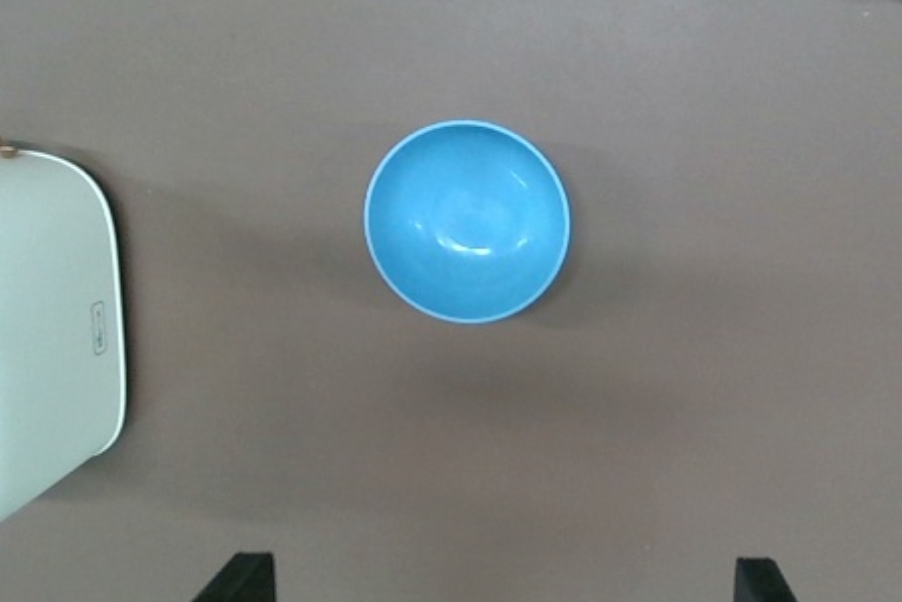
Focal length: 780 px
If x were measured leftward from the right edge, which of the white toaster and the image centre would have the higher x, the centre or the object?

the object

From the camera's point of view, which way should the gripper move to reach the white toaster, left or right?

left

